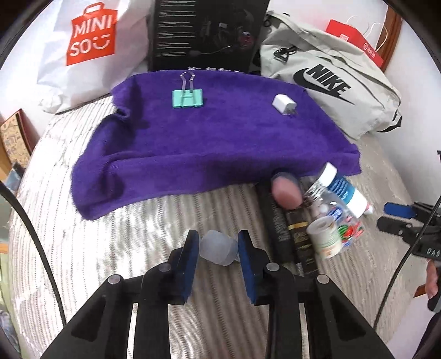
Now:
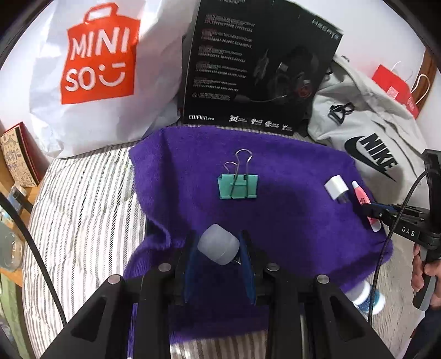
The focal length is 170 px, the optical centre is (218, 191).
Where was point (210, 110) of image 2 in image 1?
[172, 64]
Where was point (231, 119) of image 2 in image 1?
[189, 69]
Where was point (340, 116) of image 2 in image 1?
[285, 56]
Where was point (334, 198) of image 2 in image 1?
[282, 111]
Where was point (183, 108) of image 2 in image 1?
[151, 66]
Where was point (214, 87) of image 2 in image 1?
[172, 47]
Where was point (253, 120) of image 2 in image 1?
[208, 68]
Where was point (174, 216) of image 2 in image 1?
[138, 117]
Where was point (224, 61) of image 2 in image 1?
[177, 28]
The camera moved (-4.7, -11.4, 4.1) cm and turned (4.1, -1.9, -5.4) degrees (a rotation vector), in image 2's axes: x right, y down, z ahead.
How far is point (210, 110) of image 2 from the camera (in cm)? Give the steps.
Match in image 1: (172, 64)
Lens distortion: too large to triangulate
Depth by eye ≈ 23.4 cm
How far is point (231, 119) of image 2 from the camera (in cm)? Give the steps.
Match in image 1: (189, 69)
Lens distortion: too large to triangulate
Depth by eye ≈ 25.2 cm
